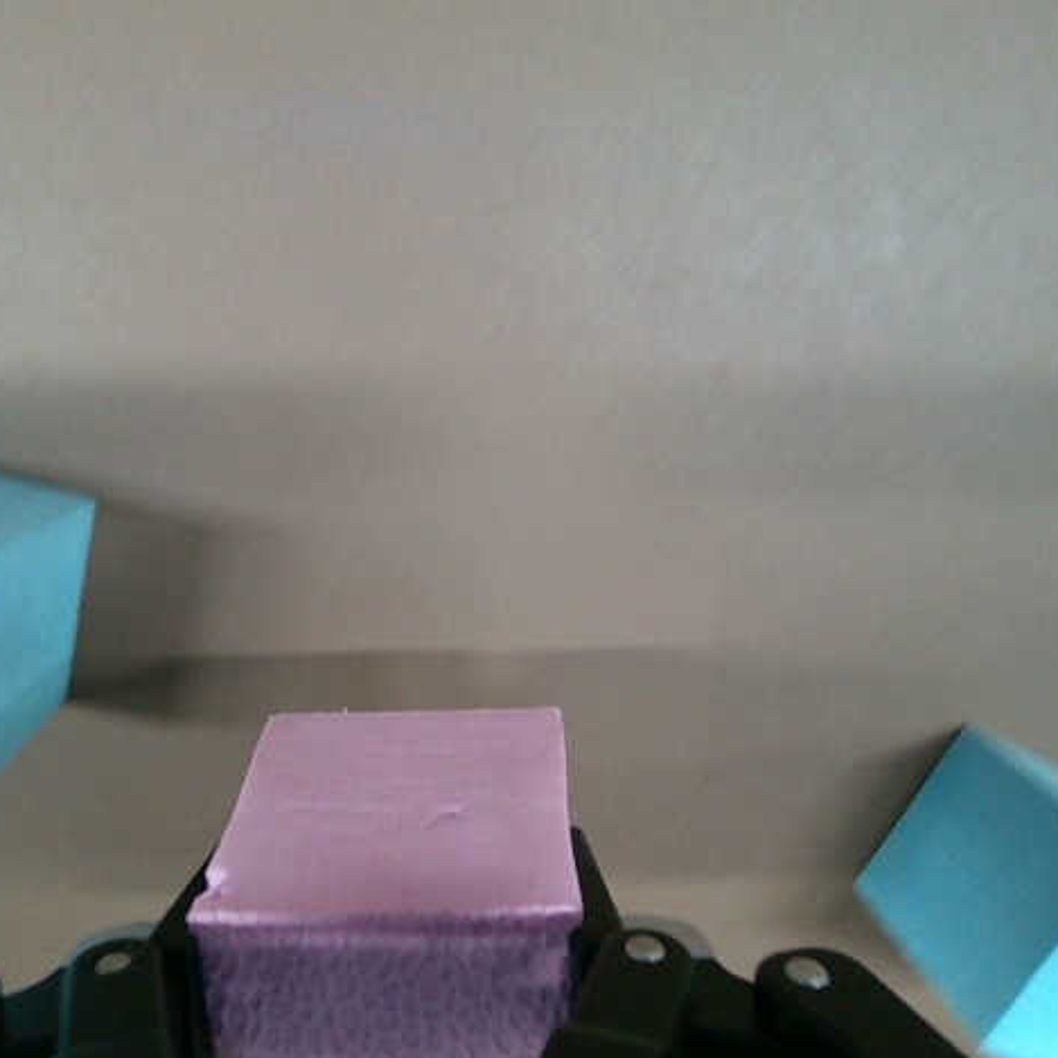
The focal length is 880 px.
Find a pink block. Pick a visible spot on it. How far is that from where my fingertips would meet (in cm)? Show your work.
Where the fingertips would meet: pixel (403, 862), depth ≈ 16.4 cm
Pink block: pixel (382, 923), depth ≈ 11.6 cm
Forward = object depth − fingertip depth = 11.6 − 16.4 = -4.8 cm
Right of the fingertips ≈ 0.0 cm
Down from the fingertips ≈ -0.9 cm
Distance = √(forward² + right² + down²) = √((-4.8)² + 0.0² + (-0.9)²) = 4.9 cm
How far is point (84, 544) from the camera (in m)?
0.224
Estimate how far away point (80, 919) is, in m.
0.251
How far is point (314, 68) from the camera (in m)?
0.203
